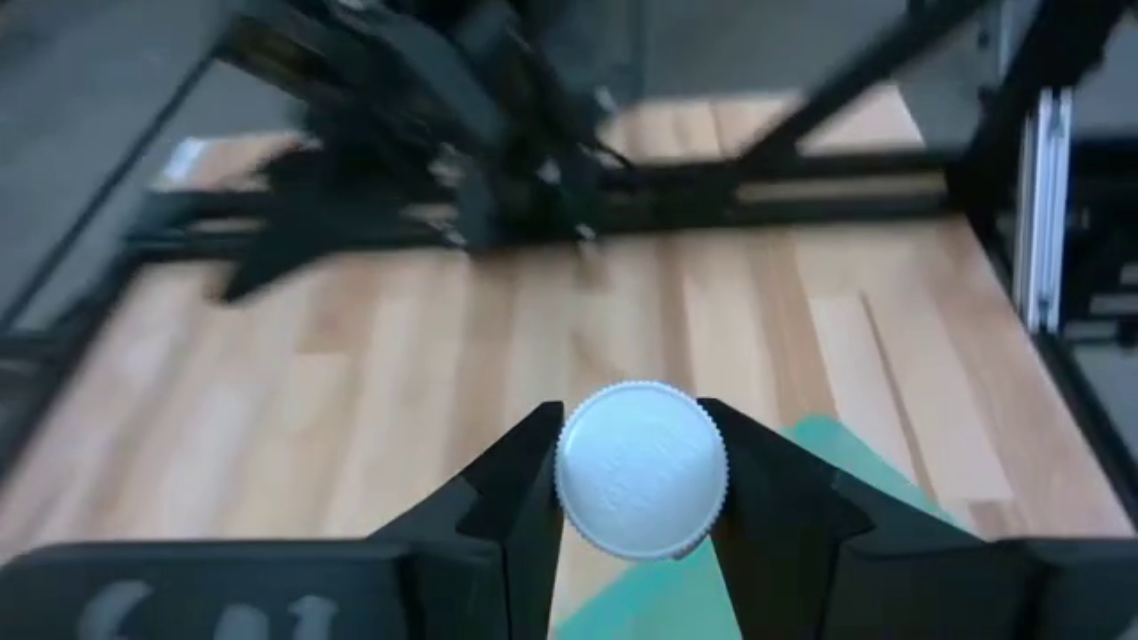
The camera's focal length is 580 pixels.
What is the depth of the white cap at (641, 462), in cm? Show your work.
Physical size ≈ 2.7 cm
Edge pixels: (641, 381), (641, 559)
Size in pixels = 559 - 381 = 178 px
Depth = focal length * physical size / size in pixels = 580 * 2.7 / 178 = 8.8 cm
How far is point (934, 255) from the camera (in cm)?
44.0
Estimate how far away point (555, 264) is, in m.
0.477
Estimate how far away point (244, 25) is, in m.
0.247
